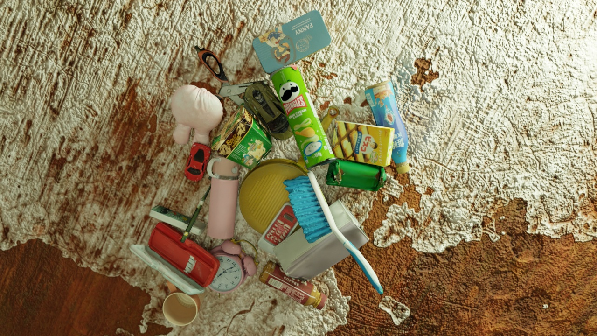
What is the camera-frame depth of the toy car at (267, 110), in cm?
101.2
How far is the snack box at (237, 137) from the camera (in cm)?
99.7
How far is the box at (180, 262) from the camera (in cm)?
101.1
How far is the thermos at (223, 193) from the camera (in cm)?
102.8
